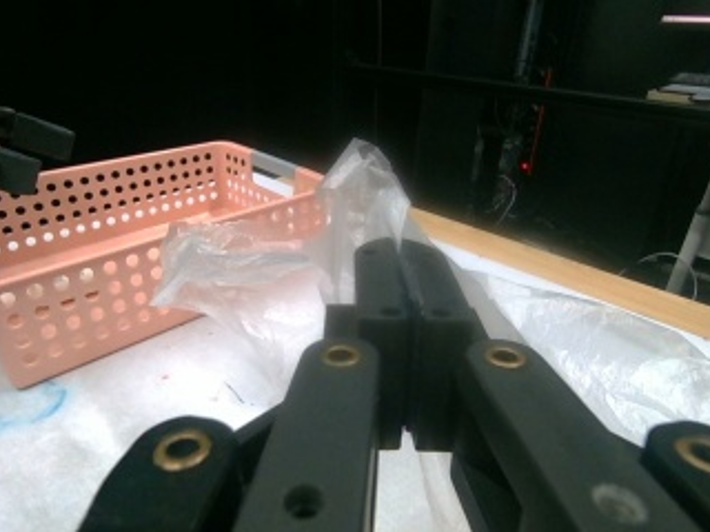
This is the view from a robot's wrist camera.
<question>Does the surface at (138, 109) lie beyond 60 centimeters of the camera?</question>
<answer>Yes.</answer>
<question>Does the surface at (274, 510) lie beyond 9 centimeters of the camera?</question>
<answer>No.</answer>
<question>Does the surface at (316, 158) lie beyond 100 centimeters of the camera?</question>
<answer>Yes.</answer>
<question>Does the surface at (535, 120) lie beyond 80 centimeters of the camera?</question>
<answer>Yes.</answer>
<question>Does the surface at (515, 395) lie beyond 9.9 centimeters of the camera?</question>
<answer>No.</answer>
